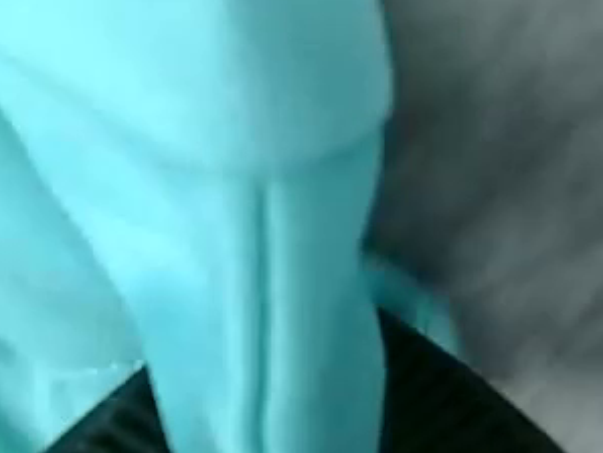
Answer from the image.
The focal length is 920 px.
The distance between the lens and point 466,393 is 4 in.
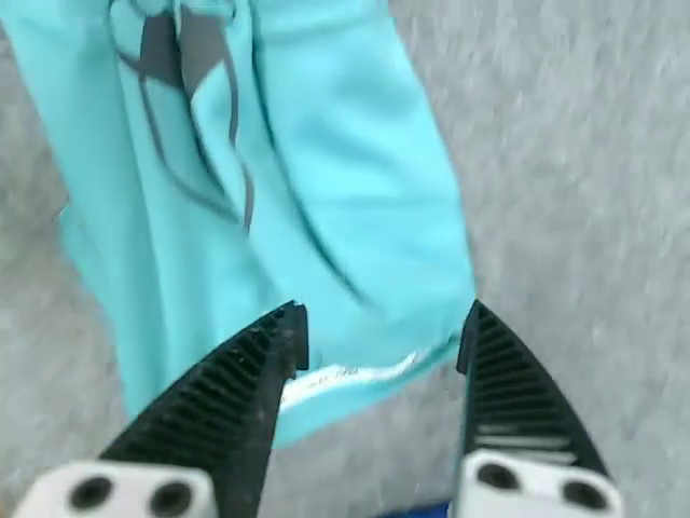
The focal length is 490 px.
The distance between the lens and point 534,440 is 3 in.
